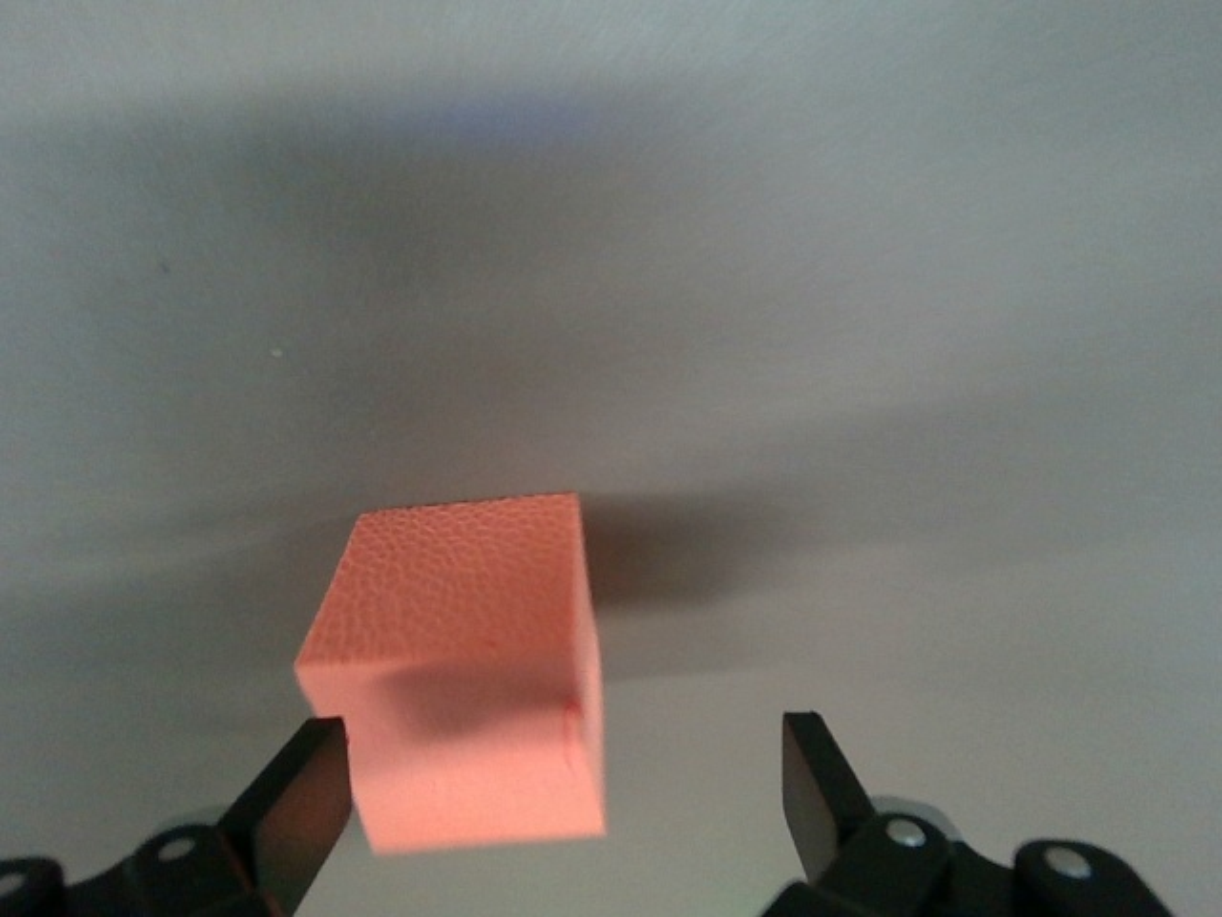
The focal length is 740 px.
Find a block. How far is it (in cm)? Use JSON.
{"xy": [451, 644], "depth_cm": 14.9}
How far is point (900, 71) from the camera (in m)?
0.148
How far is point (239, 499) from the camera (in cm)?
19.4
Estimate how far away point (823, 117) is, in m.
0.152
